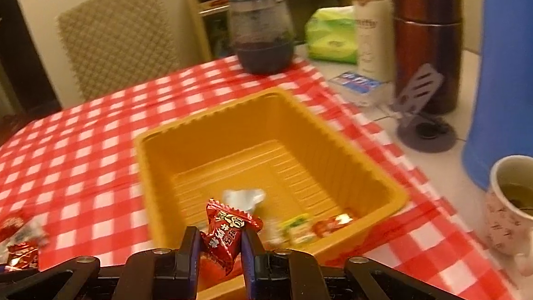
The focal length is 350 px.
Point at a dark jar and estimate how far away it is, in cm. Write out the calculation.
Position in the image: (261, 32)
Edges: (229, 34), (292, 27)
Size in the image = √((292 - 229)² + (34 - 27)²) = 63 px
Real size ≈ 12.2 cm
Depth = focal length × real size / size in the image = 350 × 12.2 / 63 = 67.8 cm
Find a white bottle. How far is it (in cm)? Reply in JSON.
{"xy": [372, 27], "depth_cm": 49.7}
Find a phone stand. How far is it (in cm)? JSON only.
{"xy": [421, 88], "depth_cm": 37.7}
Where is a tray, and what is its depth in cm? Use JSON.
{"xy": [268, 106], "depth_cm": 46.5}
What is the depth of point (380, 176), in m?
0.29
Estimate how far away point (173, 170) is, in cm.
45.9
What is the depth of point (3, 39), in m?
2.69
